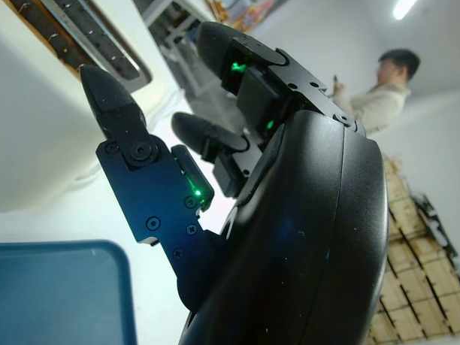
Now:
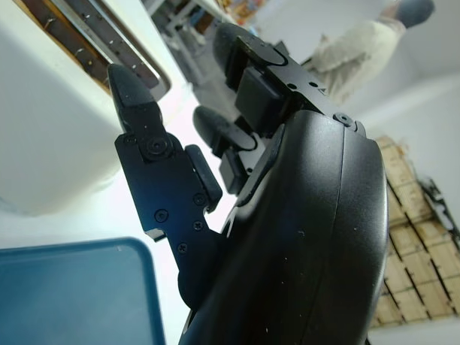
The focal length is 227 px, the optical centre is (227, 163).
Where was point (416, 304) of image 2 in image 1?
[411, 322]
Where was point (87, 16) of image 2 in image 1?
[67, 5]
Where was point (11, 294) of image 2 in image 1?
out of view
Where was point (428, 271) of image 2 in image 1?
[424, 288]
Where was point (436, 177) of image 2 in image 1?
[430, 192]
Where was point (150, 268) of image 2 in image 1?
[126, 274]
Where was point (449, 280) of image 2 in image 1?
[444, 298]
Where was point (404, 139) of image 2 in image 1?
[397, 154]
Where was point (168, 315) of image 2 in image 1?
[144, 326]
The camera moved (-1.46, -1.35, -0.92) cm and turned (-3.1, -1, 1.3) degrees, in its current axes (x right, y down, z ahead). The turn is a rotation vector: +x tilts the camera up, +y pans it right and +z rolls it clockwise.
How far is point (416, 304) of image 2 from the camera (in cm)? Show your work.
In image 1: (411, 322)
Lens distortion: too large to triangulate
Depth ≈ 288.1 cm
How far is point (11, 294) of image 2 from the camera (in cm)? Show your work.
In image 1: out of view, so can't triangulate
Depth ≈ 17.6 cm
